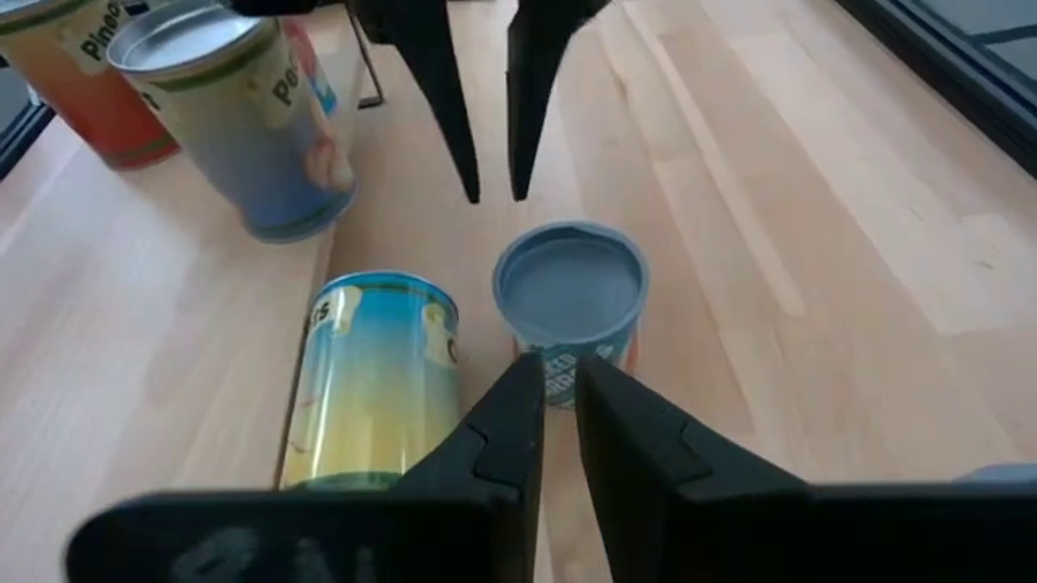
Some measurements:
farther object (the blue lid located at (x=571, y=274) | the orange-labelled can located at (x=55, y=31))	The orange-labelled can.
